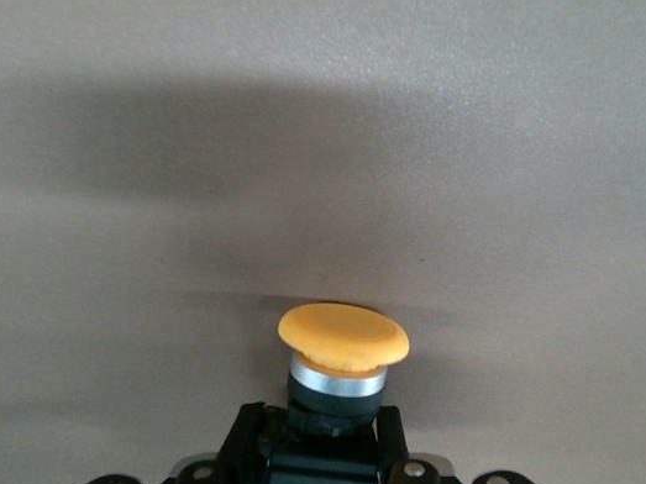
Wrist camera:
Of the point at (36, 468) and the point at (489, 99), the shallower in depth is the point at (489, 99).
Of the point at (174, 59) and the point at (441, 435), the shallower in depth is the point at (174, 59).
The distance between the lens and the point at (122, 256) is 15 cm.
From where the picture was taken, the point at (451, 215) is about 15 cm away.
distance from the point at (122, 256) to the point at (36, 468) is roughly 9 cm
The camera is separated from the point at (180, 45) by 14 cm.
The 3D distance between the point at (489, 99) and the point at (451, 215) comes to 4 cm.
